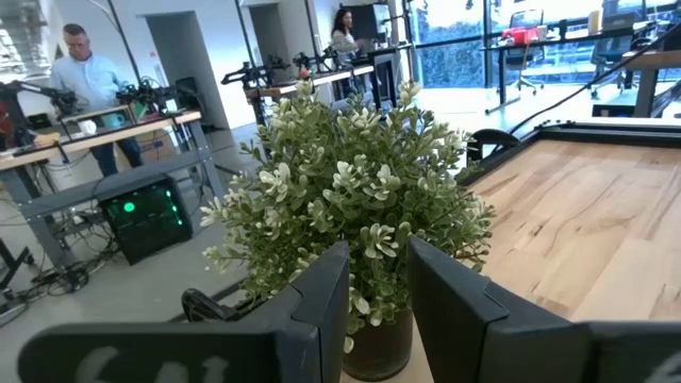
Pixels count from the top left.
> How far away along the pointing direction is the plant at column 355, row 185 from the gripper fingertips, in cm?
7.2 cm
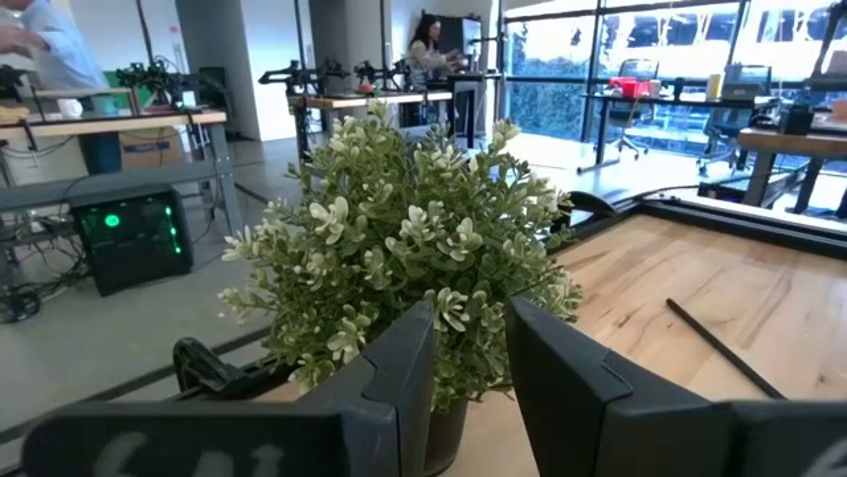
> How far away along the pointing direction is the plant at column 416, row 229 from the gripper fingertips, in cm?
7.5 cm
